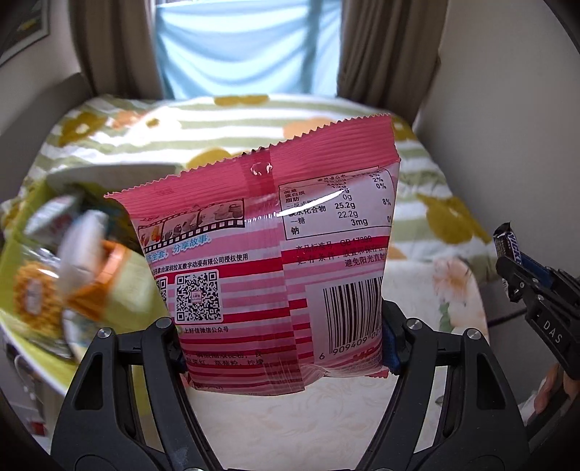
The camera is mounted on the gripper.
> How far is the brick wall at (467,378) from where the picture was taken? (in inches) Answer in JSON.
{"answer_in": null}
